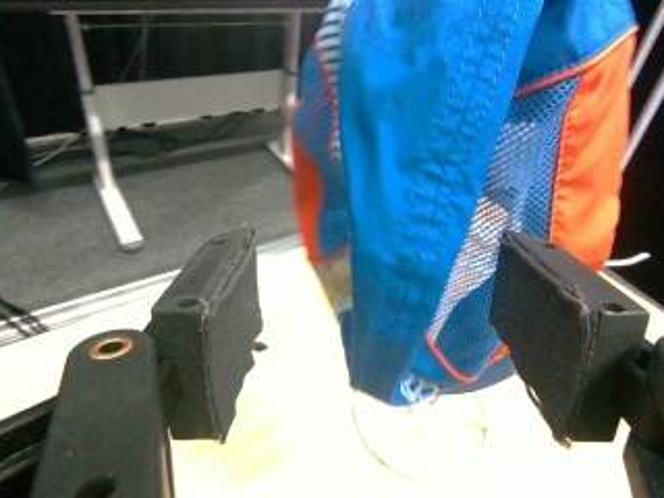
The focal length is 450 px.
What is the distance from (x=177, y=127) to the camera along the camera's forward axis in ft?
7.098

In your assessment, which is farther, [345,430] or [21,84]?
[21,84]

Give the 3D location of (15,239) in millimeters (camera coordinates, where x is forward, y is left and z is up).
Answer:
(1425, 1001, 29)

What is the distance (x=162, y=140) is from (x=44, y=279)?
0.938m

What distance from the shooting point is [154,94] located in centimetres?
156.6

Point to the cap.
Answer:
[457,177]

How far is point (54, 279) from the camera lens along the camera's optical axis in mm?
1321

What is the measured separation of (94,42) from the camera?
153.4cm

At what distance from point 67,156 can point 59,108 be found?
0.631ft

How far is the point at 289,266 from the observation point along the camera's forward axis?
0.585m

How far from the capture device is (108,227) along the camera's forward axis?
1.530m

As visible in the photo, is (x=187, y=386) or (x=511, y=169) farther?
(x=511, y=169)

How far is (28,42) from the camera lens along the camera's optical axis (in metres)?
1.617

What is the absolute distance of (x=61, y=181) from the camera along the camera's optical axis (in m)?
1.692

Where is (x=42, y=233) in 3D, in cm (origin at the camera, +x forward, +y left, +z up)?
(146.3, 93.9, 5.0)

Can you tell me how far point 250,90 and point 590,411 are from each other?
6.050ft

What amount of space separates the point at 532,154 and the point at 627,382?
8.0cm

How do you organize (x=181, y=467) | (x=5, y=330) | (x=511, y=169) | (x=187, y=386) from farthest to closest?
(x=5, y=330) > (x=181, y=467) > (x=511, y=169) > (x=187, y=386)
